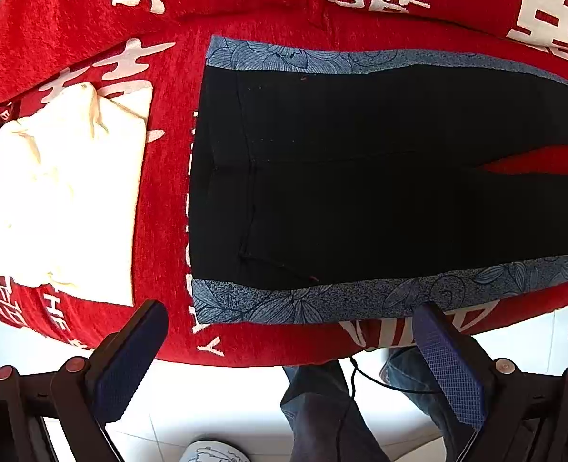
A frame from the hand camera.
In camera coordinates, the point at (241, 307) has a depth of 34.0 cm.
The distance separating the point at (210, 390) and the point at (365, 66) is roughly 104.5 cm.
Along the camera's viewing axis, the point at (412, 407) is 86.9 cm out.
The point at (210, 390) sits 91.3 cm from the camera.
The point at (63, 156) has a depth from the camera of 41.6 cm.
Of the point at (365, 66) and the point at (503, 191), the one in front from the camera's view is the point at (503, 191).
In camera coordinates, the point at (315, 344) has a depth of 41.1 cm.
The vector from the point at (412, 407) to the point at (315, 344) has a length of 79.3 cm.
